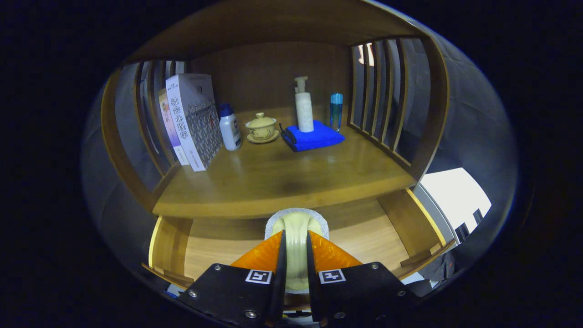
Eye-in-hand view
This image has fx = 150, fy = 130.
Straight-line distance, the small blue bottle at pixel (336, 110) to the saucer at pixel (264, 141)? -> 214mm
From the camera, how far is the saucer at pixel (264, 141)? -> 367mm
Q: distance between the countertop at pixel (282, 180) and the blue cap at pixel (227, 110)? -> 225mm
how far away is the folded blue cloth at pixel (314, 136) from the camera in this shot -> 354mm
